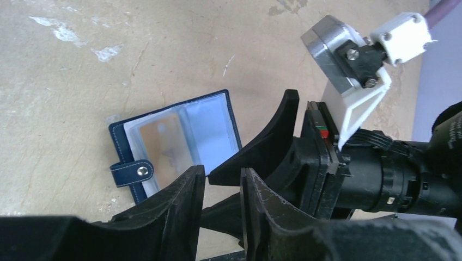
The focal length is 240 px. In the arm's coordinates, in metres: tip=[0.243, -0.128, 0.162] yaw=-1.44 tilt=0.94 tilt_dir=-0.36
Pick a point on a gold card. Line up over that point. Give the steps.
Gold card: pixel (162, 134)
Spot straight below the gripper: (162, 148)
Gap right in the picture ≈ 0.001 m
Gap up in the picture ≈ 0.015 m
Picture right, in the arm's axes = (cos(yaw), sin(yaw)) = (cos(-1.44), sin(-1.44)) = (0.130, -0.991)
Picture up, in the arm's axes = (-sin(yaw), cos(yaw)) = (0.991, 0.130)
Move = gap right × picture right + gap up × picture up = 0.001 × (0.130, -0.991) + 0.015 × (0.991, 0.130) = (0.015, 0.001) m
New position = tip + move = (0.243, -0.128) + (0.015, 0.001) = (0.258, -0.127) m
Distance to move = √(0.015² + 0.001²) = 0.015 m
Lined up to begin with (within 0.02 m)? 0.015 < 0.02, so yes
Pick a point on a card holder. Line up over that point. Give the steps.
Card holder: pixel (206, 115)
Spot straight below the gripper: (162, 148)
Gap right in the picture ≈ 0.058 m
Gap up in the picture ≈ 0.038 m
Picture right, in the arm's axes = (cos(yaw), sin(yaw)) = (cos(-1.44), sin(-1.44)) = (0.130, -0.991)
Picture up, in the arm's axes = (-sin(yaw), cos(yaw)) = (0.991, 0.130)
Move = gap right × picture right + gap up × picture up = 0.058 × (0.130, -0.991) + 0.038 × (0.991, 0.130) = (0.045, -0.053) m
New position = tip + move = (0.243, -0.128) + (0.045, -0.053) = (0.288, -0.181) m
Distance to move = √(0.045² + (-0.053)²) = 0.070 m
Lined up to begin with (within 0.02 m)? 0.070 ≥ 0.02, so no
